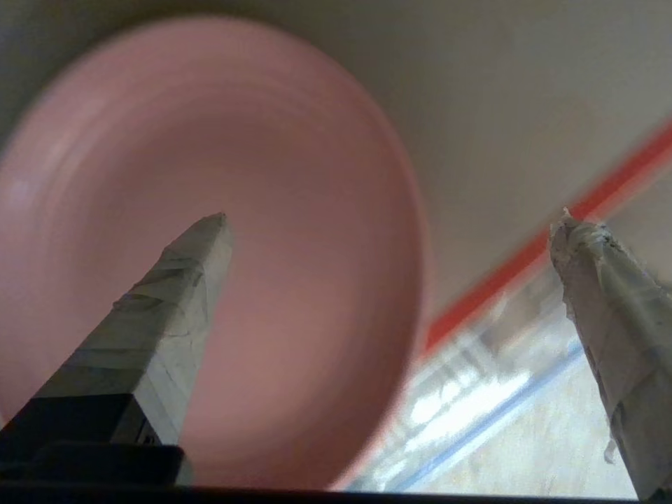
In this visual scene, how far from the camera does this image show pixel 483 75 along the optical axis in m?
0.164

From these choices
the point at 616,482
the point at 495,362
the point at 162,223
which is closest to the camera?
the point at 162,223

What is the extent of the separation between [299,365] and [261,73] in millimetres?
113

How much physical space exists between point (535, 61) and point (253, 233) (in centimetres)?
12.5

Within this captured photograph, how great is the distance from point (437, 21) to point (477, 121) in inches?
1.69

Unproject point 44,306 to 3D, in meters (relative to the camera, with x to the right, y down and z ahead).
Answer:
(-0.134, 0.025, 0.212)

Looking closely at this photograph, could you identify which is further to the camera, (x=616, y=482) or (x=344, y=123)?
(x=616, y=482)

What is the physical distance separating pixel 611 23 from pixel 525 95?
1.45 inches

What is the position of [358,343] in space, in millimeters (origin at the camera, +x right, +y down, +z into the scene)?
(9, 34, 169)

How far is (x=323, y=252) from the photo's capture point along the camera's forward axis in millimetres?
176

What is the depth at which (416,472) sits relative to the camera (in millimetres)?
359

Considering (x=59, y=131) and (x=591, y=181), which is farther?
(x=59, y=131)

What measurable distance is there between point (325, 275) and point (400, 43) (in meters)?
0.095

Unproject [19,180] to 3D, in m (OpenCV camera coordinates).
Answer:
(-0.144, -0.032, 0.211)

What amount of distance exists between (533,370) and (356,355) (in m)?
0.225

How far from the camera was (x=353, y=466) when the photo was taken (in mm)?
155

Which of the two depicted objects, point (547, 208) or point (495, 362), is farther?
point (495, 362)

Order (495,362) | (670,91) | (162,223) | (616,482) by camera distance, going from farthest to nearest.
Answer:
(616,482) > (495,362) > (162,223) > (670,91)

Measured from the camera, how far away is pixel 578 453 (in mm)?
574

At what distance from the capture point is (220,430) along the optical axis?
181 mm

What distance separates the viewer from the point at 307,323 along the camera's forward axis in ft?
0.577

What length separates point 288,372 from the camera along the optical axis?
6.95 inches

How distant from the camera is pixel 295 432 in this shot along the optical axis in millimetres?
172
